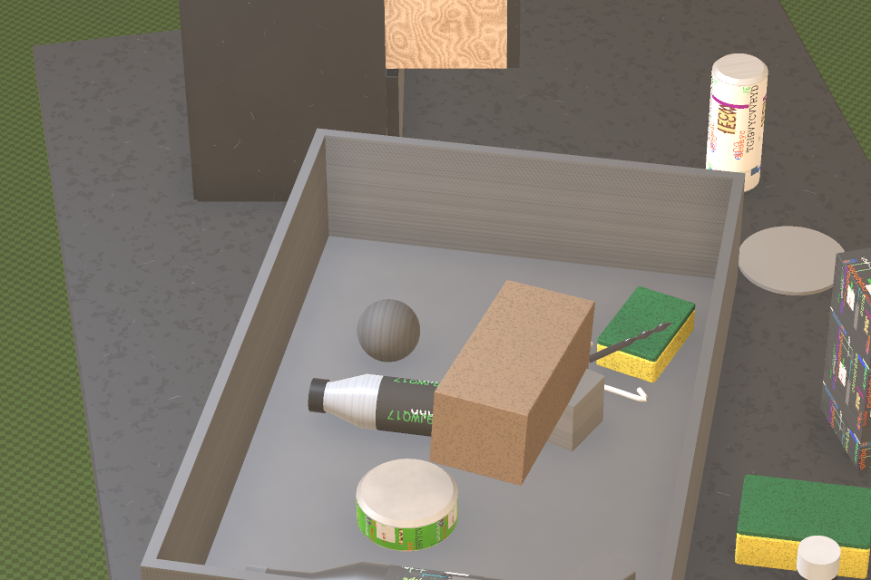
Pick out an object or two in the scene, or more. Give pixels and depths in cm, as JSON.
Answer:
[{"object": "sponge", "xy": [800, 517], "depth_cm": 224.2}]

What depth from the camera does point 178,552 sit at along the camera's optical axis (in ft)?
7.088

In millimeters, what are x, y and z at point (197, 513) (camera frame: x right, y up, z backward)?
(-192, -181, -2209)

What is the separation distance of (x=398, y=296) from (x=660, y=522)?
38.2 cm

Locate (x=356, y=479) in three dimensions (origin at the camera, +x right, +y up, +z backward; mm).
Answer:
(-68, -163, -2337)

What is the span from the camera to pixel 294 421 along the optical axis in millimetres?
2398

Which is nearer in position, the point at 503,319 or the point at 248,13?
the point at 503,319

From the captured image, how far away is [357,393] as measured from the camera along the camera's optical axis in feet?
7.750

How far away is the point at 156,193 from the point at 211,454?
1.653 feet

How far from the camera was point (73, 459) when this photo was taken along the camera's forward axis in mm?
3752

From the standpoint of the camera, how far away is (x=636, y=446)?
236.9cm

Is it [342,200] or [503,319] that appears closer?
[503,319]

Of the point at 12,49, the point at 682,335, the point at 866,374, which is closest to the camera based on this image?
the point at 866,374

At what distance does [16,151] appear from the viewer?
170.76 inches

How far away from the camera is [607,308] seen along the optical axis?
2.522 meters

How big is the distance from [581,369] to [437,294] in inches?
9.21

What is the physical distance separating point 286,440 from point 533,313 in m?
0.247

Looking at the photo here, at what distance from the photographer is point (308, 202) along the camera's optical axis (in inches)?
98.61
